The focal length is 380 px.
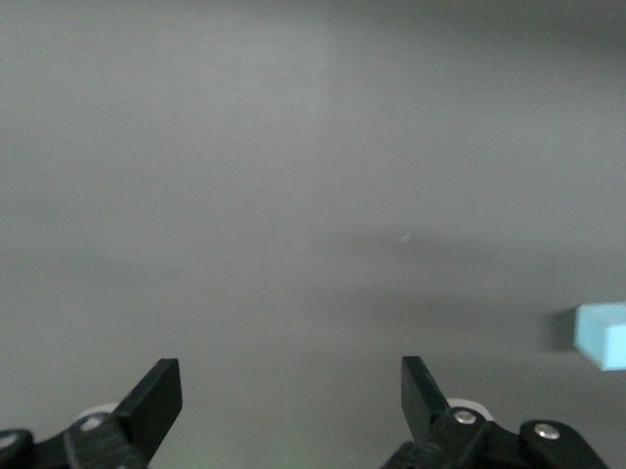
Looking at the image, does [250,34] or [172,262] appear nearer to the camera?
[250,34]

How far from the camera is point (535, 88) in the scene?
450 millimetres

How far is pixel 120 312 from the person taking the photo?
1.864 ft

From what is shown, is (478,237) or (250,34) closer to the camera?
(250,34)

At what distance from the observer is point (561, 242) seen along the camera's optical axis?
1.613 ft

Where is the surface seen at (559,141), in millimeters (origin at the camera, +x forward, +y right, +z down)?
(462, 300, -120)

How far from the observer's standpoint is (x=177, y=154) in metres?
0.503

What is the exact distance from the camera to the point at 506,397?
55.2 centimetres

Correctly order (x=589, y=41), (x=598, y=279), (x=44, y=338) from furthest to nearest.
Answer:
(x=44, y=338) > (x=598, y=279) > (x=589, y=41)

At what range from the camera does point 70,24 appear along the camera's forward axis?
47.5 centimetres

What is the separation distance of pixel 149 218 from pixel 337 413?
0.403m

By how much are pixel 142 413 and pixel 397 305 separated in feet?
1.466

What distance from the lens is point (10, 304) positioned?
581 millimetres

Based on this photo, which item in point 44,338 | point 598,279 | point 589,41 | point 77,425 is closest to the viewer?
point 77,425

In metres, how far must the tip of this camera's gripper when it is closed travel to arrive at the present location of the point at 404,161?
0.377

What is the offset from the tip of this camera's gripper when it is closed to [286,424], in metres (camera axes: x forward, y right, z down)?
(0.428, -0.037, 0.230)

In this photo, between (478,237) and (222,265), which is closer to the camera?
(478,237)

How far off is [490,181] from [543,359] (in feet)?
0.883

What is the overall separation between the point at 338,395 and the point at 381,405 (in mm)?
67

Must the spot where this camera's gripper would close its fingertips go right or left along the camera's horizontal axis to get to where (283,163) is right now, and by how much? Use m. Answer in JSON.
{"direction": "left", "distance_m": 0.033}

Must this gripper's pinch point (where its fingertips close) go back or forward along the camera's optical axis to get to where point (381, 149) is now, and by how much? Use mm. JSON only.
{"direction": "forward", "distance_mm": 317}

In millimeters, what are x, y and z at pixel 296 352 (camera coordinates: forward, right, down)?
(560, -28, 168)

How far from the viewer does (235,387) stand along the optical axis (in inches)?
22.96

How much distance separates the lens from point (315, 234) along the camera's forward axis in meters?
0.514

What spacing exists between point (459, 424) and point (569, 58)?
1.638 ft

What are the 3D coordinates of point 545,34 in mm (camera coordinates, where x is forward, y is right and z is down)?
(436, 266, -237)
